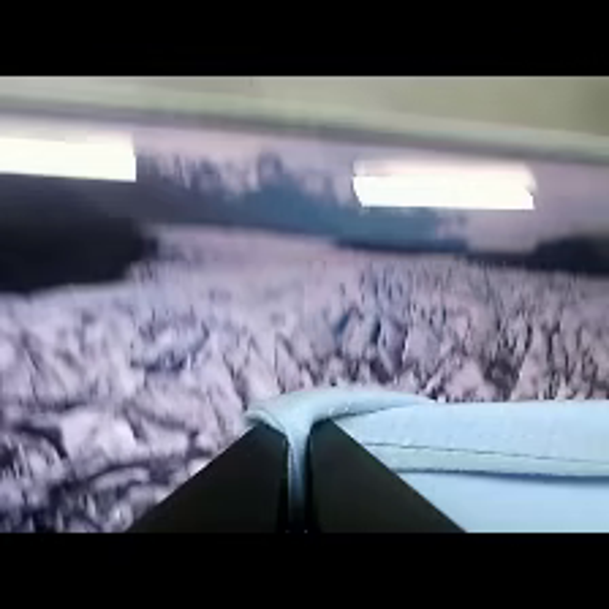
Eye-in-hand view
Compute the norm of the vector from the point at <156, 243> to the point at <403, 281>. (in mm) Digits only.
Answer: 334
Compute the norm of the vector from the point at <305, 314> to the point at <53, 305>. (in mm) Digits only.
Answer: 298
Compute the norm of the vector from the point at <104, 205> to the point at <449, 368>. (in mm) Digits only.
Answer: 483
Estimate the distance between the camera and the point at <449, 368>. (in mm) Digits only.
Answer: 816
